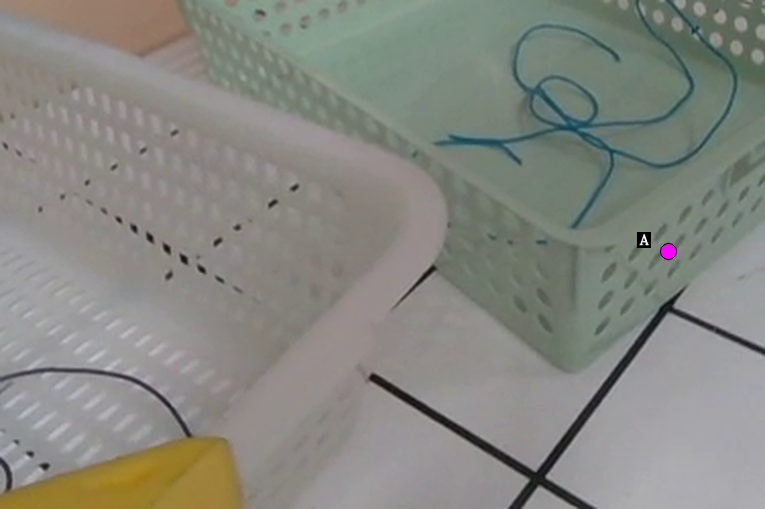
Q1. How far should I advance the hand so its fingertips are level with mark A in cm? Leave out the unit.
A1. 20.5

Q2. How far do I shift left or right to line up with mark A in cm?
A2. right by 6.4

